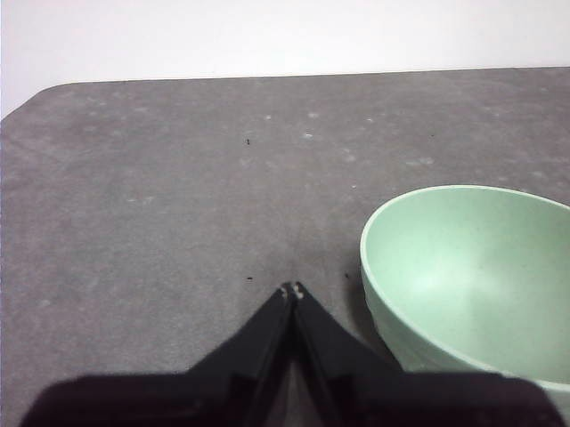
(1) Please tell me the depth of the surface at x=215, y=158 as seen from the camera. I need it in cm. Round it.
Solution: 48 cm.
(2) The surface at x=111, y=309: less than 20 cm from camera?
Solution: Nope.
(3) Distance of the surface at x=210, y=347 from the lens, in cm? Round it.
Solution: 26 cm.
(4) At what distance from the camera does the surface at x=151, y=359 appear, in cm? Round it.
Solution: 25 cm.
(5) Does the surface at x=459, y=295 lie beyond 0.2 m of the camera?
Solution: Yep.
